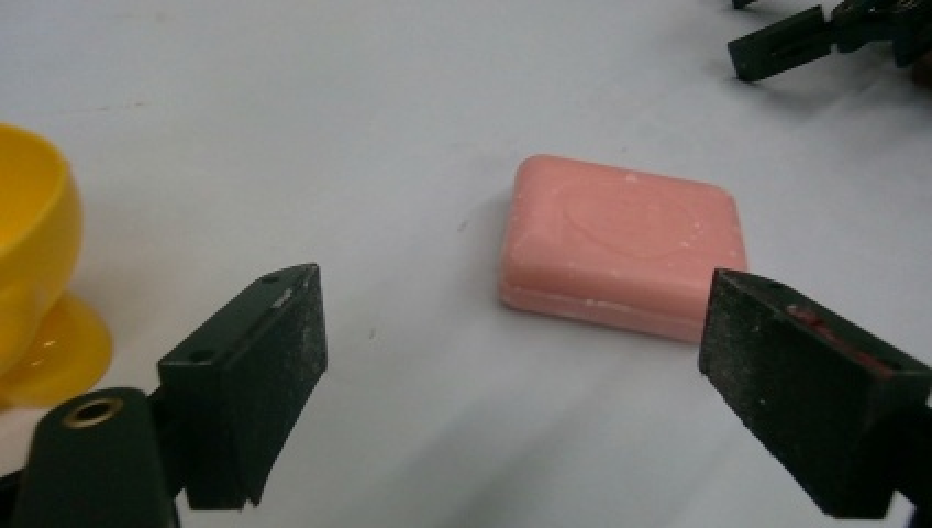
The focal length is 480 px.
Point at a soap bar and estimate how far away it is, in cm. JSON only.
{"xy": [623, 236], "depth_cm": 14.9}
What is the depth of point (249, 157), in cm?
19.4
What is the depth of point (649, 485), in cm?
13.5
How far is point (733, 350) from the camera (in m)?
0.083
